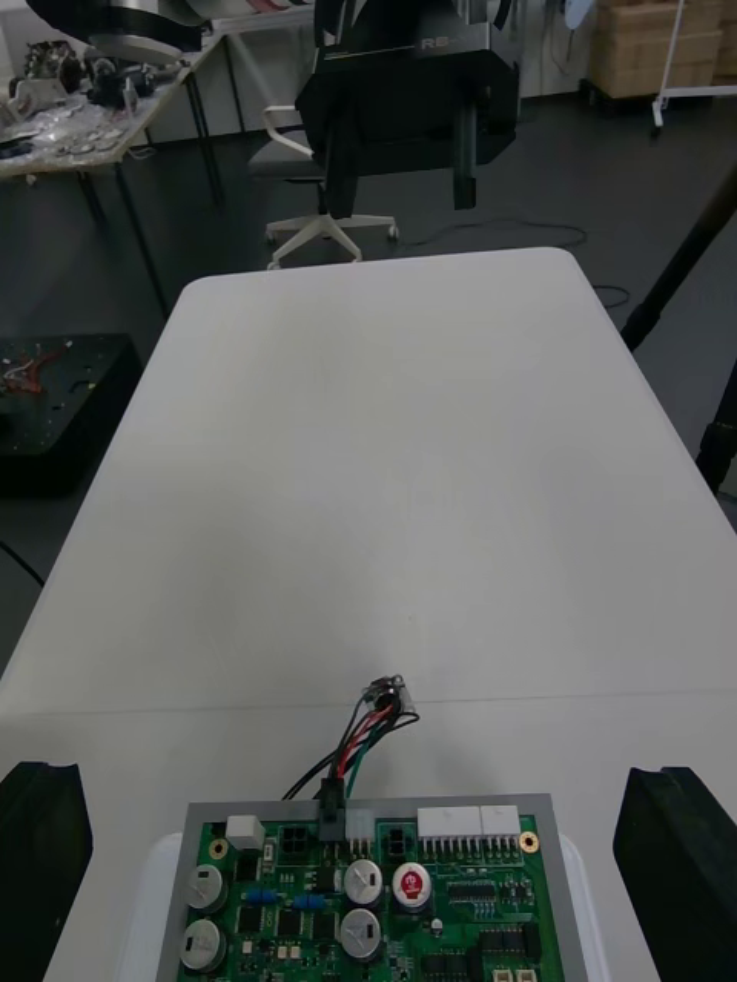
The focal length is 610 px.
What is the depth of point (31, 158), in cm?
215.1
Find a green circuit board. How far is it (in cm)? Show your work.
Location: (492, 912)
Endpoints: (228, 898), (548, 898)
Size in pixels = 548 - 228 = 320 px
Actual size ≈ 15.2 cm
Distance from the camera = focal length × actual size / size in pixels = 610 × 15.2 / 320 = 29.0 cm
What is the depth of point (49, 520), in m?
1.789
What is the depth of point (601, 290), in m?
2.460
